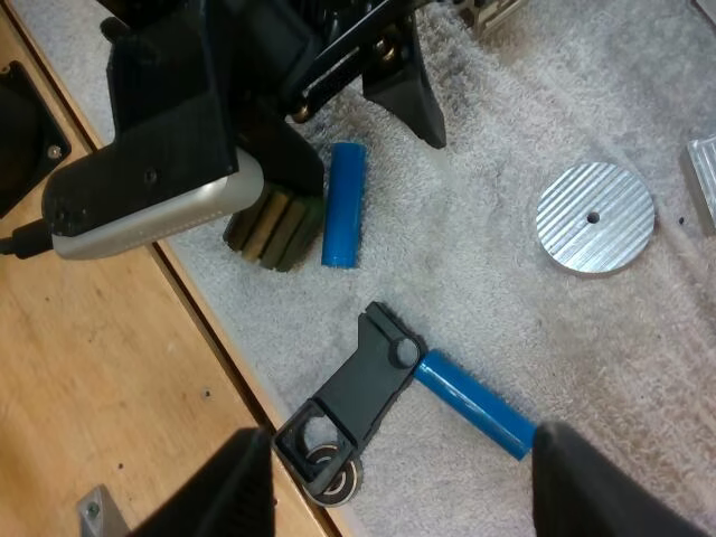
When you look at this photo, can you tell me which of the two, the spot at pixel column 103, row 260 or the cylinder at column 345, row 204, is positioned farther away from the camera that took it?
the spot at pixel column 103, row 260

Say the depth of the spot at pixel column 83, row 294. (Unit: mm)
413 millimeters

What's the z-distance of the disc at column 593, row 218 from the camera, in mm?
303 millimeters

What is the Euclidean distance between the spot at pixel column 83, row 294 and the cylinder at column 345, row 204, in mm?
178 millimeters

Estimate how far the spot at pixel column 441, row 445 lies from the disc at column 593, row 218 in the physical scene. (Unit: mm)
133 millimeters

